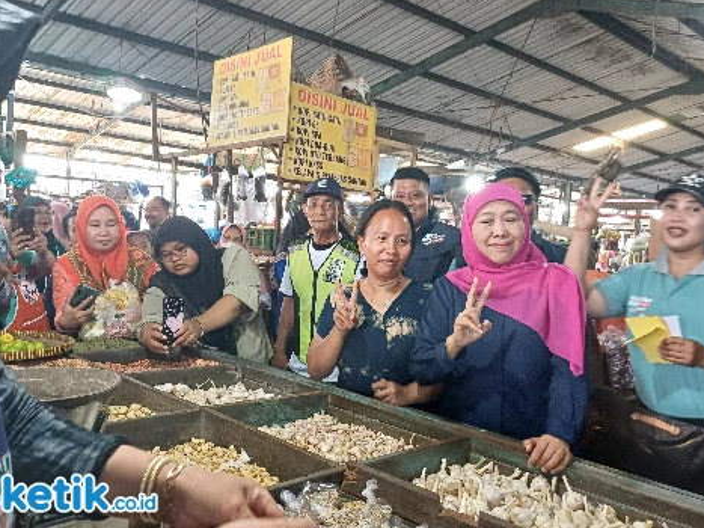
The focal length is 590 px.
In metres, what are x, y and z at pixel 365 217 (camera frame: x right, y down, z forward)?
(0.06, -0.22, 2.83)

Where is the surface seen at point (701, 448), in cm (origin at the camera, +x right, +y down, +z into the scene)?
(134, 71, 227)

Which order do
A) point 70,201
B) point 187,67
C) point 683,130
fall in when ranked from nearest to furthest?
point 187,67
point 70,201
point 683,130

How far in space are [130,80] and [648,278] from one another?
8.27 meters

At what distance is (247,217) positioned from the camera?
7.47m

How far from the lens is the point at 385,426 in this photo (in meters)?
2.45

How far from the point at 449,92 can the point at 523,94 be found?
5.30ft

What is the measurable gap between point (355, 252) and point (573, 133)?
40.7 feet

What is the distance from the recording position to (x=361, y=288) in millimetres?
2812

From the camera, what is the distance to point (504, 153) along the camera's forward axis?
15.3 metres

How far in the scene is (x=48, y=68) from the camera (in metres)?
8.34

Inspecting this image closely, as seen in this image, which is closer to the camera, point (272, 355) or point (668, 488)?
point (668, 488)

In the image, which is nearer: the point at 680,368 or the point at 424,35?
the point at 680,368

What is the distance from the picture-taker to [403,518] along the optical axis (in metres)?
1.66

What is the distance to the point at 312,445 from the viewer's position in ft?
7.53

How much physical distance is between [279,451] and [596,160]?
55.5ft

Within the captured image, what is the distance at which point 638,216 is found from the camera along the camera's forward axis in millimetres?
14747

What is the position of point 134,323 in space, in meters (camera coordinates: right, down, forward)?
(-1.33, 0.37, 3.62)

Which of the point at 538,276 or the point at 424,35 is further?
the point at 424,35

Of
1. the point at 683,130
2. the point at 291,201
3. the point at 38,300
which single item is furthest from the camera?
the point at 683,130

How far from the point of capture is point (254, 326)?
3776mm

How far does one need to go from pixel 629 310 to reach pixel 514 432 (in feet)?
2.56

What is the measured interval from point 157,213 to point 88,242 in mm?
3664
